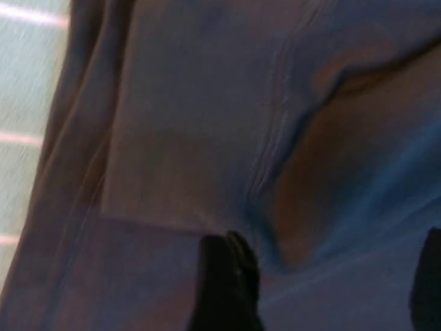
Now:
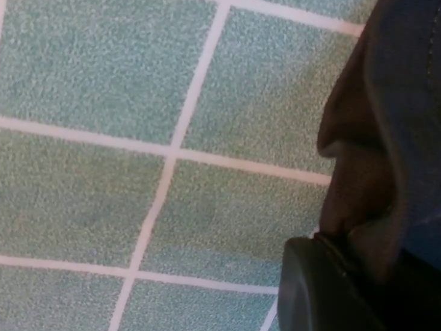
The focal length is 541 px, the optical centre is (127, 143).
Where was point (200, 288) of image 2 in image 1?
out of view
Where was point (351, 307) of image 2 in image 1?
on the gripper
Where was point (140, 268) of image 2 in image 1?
out of view
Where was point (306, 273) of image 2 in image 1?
on the gripper
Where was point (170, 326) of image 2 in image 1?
out of view
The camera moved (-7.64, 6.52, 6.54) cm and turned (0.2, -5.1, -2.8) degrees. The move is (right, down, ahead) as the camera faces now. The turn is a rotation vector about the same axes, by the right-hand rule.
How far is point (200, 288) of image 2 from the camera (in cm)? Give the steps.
Match in image 1: out of view, so can't triangulate
Depth by eye ≈ 16.1 cm
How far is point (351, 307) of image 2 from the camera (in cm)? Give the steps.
Match in image 1: it moves with the camera, so can't triangulate
Depth by eye ≈ 8.6 cm
